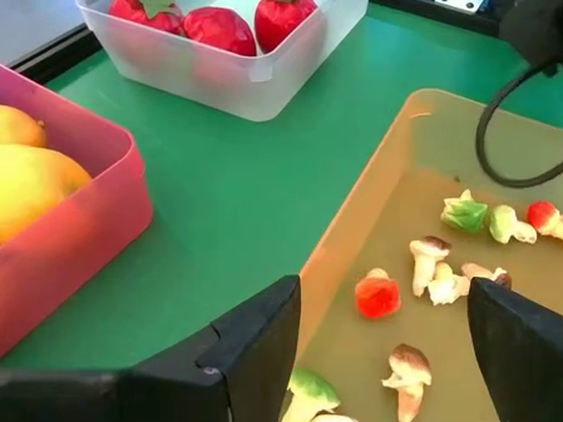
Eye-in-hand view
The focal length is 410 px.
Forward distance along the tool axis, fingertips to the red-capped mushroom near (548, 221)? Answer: 17 centimeters
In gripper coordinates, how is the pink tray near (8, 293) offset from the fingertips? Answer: left by 18 centimeters / down by 5 centimeters / forward by 9 centimeters
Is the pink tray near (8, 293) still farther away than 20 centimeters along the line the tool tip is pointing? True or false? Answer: false
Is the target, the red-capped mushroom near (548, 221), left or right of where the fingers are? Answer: right
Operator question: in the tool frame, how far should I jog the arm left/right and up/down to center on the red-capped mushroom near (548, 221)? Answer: right by 13 centimeters / down by 4 centimeters
